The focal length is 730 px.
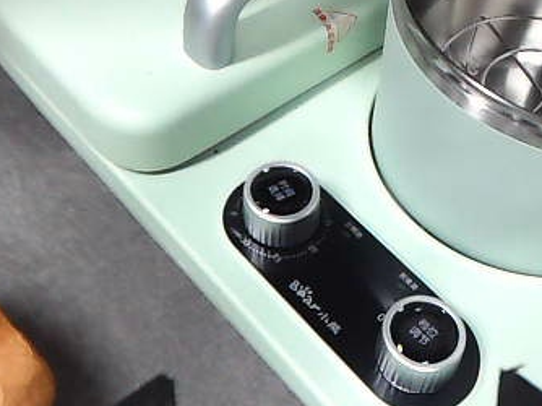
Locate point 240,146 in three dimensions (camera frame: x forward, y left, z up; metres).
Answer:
(0.352, 0.014, 0.027)

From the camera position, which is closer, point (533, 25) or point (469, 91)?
point (469, 91)

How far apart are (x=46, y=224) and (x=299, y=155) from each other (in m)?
0.141

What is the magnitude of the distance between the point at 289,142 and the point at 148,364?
12.5 cm

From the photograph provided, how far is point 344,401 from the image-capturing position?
0.279 metres

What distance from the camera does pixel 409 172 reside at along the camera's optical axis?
31.5cm

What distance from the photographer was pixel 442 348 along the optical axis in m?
0.274

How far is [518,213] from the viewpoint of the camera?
0.921 feet

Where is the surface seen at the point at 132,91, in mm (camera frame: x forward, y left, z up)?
(328, 60, 48)

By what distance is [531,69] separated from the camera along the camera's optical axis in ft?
1.146

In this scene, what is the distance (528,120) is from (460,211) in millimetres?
61

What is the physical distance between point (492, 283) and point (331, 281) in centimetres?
7.0

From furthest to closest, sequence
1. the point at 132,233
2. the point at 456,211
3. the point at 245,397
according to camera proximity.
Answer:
the point at 132,233, the point at 245,397, the point at 456,211

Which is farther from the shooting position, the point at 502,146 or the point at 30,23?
the point at 30,23

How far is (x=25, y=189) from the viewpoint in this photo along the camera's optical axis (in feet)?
1.335

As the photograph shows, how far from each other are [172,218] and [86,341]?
0.078 m

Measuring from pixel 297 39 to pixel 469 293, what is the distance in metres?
0.143

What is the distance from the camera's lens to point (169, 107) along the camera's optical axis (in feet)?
1.063

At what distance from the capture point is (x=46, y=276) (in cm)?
37.5

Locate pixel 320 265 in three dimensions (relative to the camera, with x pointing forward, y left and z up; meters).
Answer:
(0.314, -0.021, -0.027)

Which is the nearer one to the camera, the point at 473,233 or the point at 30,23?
the point at 473,233

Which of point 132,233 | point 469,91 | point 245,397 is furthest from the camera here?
point 132,233

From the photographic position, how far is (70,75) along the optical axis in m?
0.336
